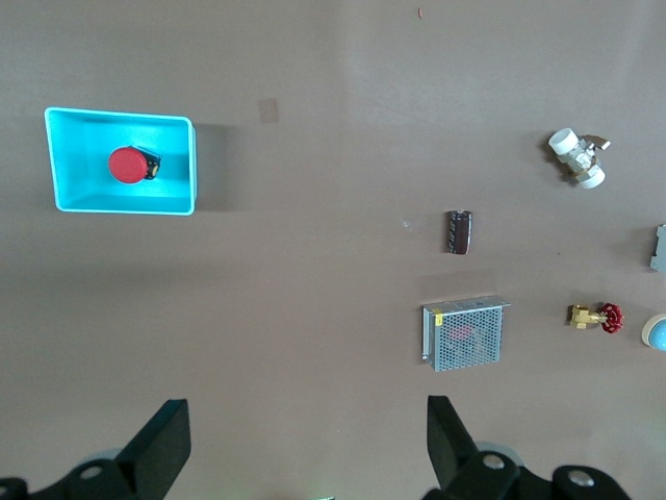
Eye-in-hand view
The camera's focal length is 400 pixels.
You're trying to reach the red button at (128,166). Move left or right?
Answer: Left
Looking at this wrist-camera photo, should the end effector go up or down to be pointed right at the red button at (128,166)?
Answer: Up
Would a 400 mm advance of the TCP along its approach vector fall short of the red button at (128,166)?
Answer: Nope
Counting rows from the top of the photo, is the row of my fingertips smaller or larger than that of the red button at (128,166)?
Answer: Larger
